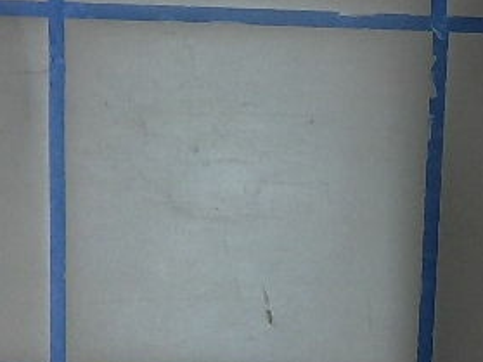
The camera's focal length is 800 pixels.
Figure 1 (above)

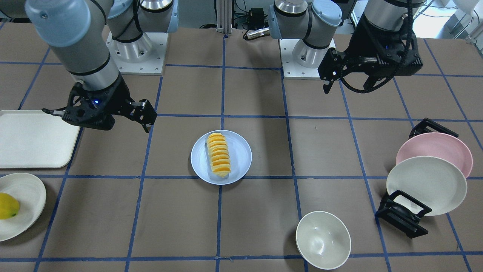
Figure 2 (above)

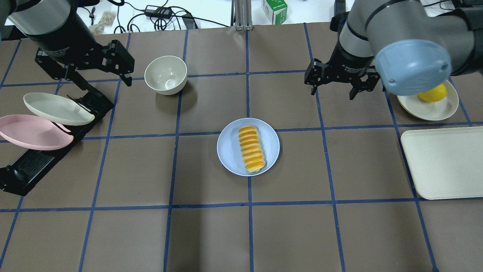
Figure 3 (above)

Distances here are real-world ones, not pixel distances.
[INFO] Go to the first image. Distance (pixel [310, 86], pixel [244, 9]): 0.063m
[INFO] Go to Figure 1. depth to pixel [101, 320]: 0.558m
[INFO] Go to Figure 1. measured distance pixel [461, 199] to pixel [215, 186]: 0.158m
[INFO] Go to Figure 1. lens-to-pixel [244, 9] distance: 0.497m
